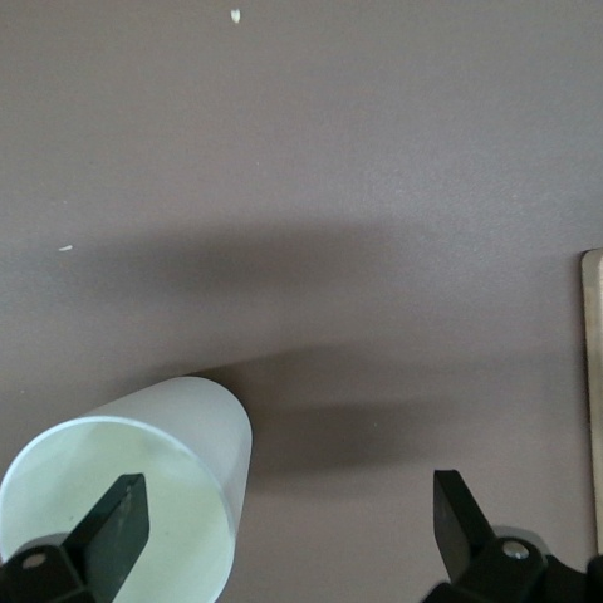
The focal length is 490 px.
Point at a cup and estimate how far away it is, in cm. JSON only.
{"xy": [181, 432], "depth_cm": 15.1}
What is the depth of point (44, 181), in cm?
21.7
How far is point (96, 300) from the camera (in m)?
0.222
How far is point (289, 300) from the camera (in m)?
0.218
